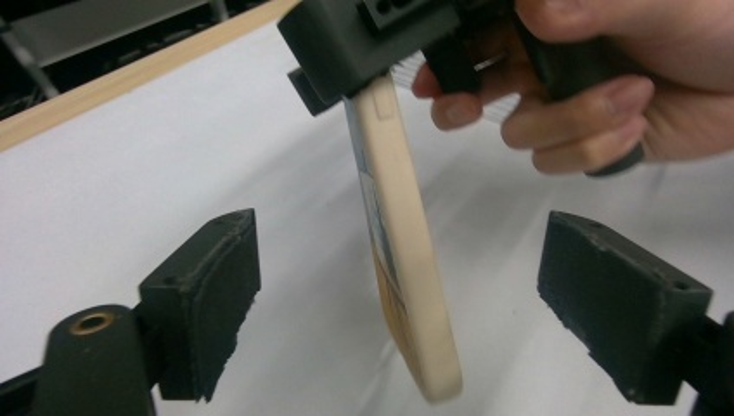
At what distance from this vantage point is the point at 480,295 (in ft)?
0.660

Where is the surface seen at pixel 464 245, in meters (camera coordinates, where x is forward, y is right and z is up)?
(0.222, 0.058, -0.022)

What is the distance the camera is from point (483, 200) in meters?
0.245

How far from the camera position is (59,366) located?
4.9 centimetres

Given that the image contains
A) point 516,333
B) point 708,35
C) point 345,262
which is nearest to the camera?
point 708,35

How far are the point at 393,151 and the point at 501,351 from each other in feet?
0.427

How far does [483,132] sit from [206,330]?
264 mm

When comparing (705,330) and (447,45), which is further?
(447,45)

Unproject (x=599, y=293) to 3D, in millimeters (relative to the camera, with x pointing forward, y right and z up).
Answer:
(77, 48, -18)

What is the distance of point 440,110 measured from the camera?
6.64 inches

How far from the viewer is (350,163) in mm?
272

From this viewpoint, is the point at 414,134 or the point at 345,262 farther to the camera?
the point at 414,134

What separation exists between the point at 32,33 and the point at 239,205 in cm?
147.1

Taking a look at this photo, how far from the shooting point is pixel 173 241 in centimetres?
23.2

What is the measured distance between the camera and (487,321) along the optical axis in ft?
0.629

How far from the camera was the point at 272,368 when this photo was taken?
0.180m

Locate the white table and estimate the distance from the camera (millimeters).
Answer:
[130,174], 274 millimeters

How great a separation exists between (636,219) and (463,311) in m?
0.130

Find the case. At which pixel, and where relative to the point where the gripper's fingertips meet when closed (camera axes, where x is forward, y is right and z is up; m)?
(402, 252), offset (-0.008, 0.000, -0.005)
